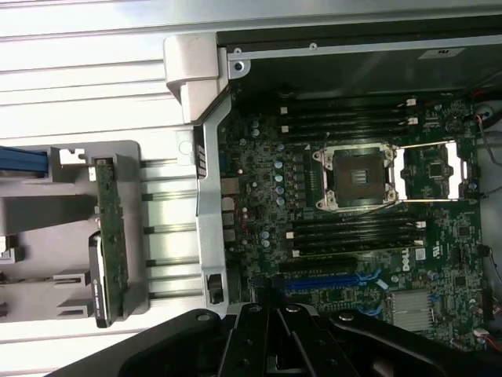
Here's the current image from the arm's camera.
[INFO] far object the motherboard at (351, 194) vs the grey bracket at (196, 63): The motherboard.
[INFO] the grey bracket at (196, 63) breadth: 0.04 meters.
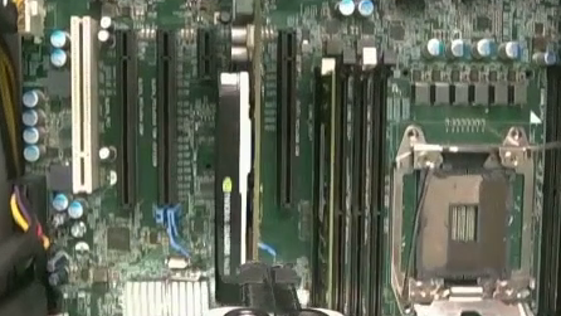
[INFO] the CPU socket at (461, 248) breadth: 0.08 meters.
